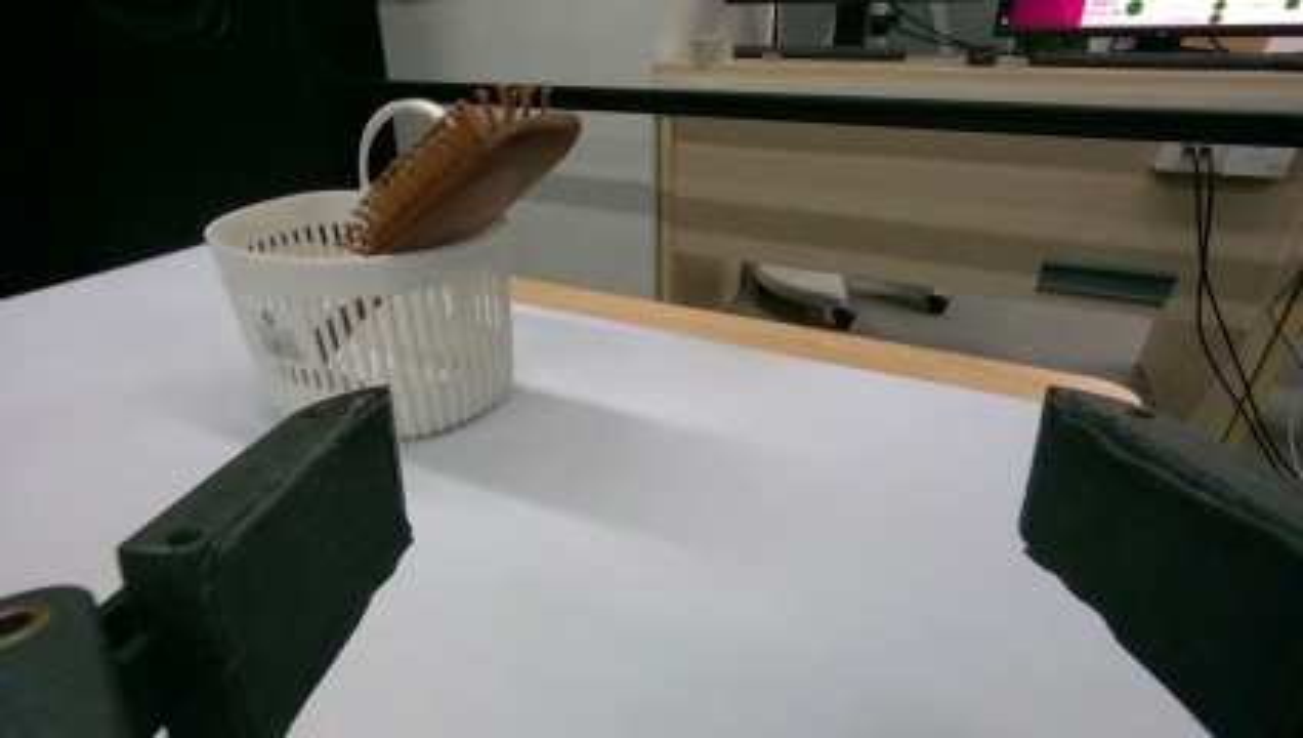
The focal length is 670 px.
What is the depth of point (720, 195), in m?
1.489
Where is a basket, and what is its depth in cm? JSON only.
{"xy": [361, 321], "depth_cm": 30.8}
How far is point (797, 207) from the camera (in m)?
1.430
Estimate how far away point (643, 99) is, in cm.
114.0
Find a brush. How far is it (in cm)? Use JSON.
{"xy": [496, 146], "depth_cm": 26.4}
